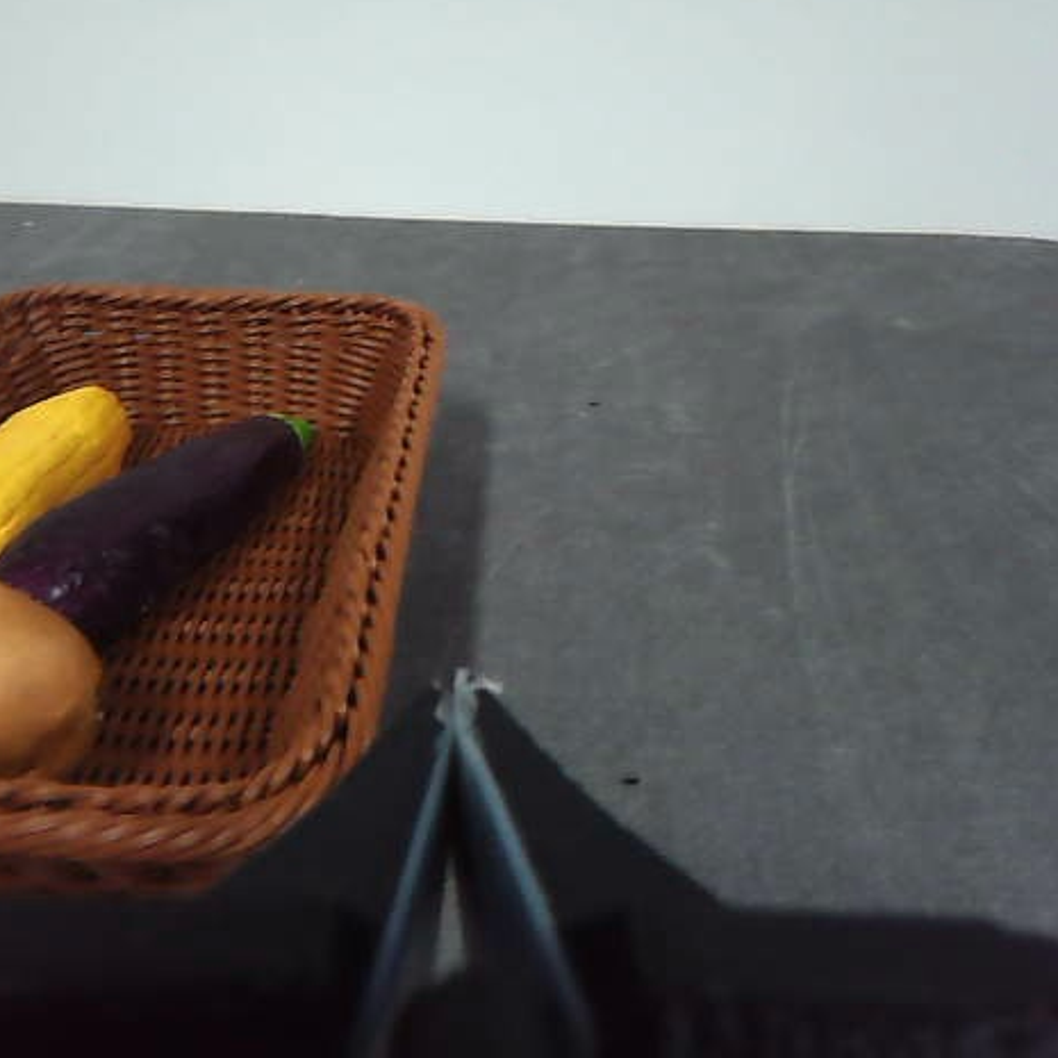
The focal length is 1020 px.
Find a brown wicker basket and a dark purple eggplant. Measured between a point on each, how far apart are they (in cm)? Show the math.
Brown wicker basket: at (244, 695), depth ≈ 31.2 cm
Dark purple eggplant: at (96, 558), depth ≈ 30.4 cm
Gap across the image ≈ 5.9 cm
Depth gap = 31.2 − 30.4 = 0.8 cm
Distance = √(gap across the image² + depth gap²) = √(5.9² + 0.8²) = 6.0 cm
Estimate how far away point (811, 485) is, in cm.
44.5
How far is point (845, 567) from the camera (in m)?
0.396
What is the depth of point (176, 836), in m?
0.208
